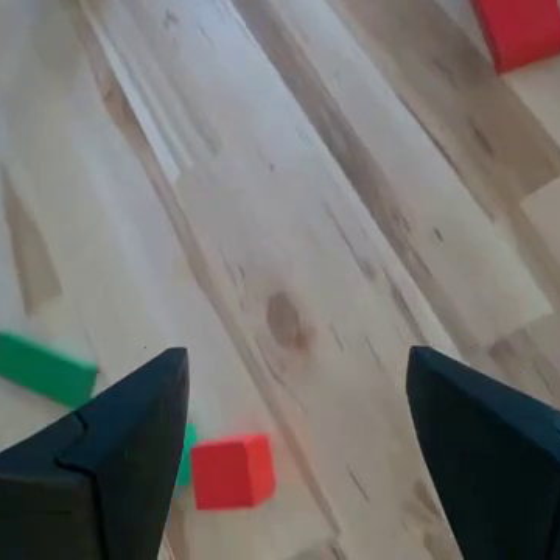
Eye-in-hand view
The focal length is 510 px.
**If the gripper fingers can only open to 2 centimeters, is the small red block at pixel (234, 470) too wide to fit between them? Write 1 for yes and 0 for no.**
1

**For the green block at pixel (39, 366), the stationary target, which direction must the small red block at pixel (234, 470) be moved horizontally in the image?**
Left

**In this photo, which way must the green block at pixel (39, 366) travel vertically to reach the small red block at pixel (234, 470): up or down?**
Down

